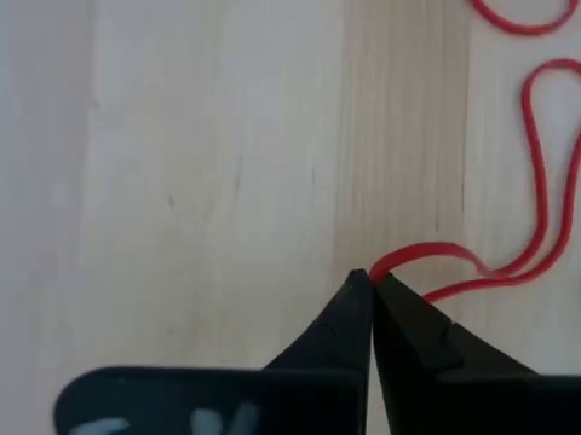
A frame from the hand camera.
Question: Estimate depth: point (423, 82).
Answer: 14.0 centimetres

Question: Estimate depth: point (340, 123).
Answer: 14.2 centimetres

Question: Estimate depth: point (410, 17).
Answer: 14.2 centimetres

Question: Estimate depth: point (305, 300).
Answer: 14.0 centimetres

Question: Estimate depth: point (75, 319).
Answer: 14.8 centimetres

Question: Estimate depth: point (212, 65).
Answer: 14.8 centimetres

